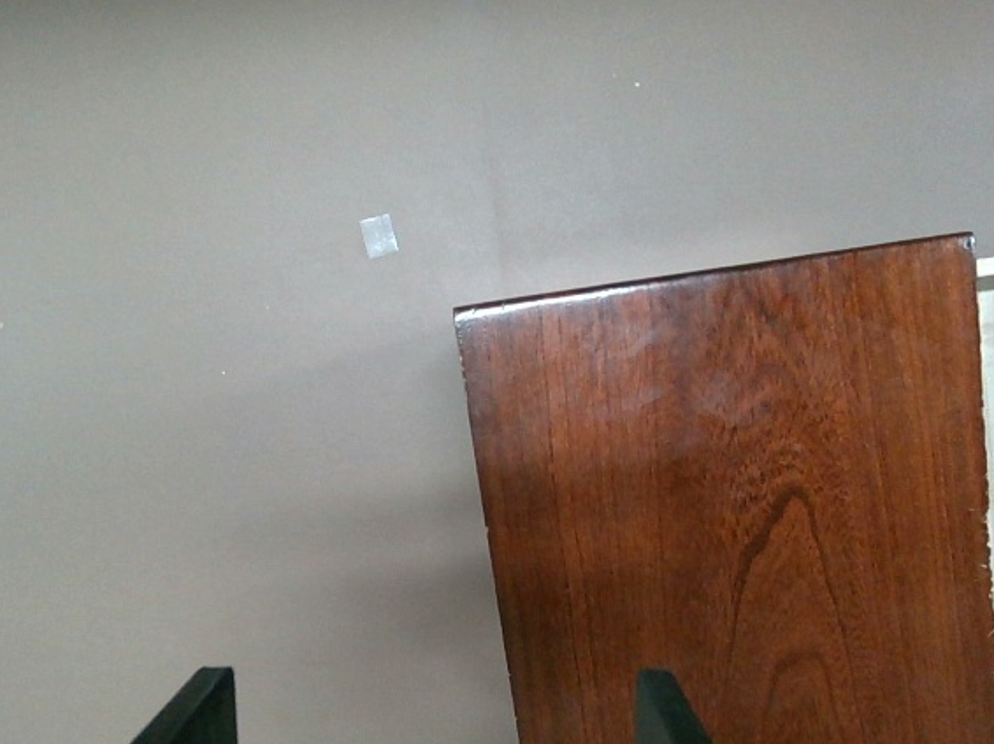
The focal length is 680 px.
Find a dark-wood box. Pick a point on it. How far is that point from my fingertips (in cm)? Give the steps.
Where the fingertips would meet: at (436, 685), depth ~ 16.4 cm
Dark-wood box: at (738, 544), depth ~ 34.6 cm
Forward = object depth - fingertip depth = 34.6 - 16.4 = 18.2 cm
Right of the fingertips ~ 14.2 cm
Down from the fingertips ~ -0.3 cm
Straight-line distance = sqrt(forward**2 + right**2 + down**2) = sqrt(18.2**2 + 14.2**2 + (-0.3)**2) = 23.1 cm
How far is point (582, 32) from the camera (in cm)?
51.2
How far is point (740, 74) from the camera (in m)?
0.52
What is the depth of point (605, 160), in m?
0.52
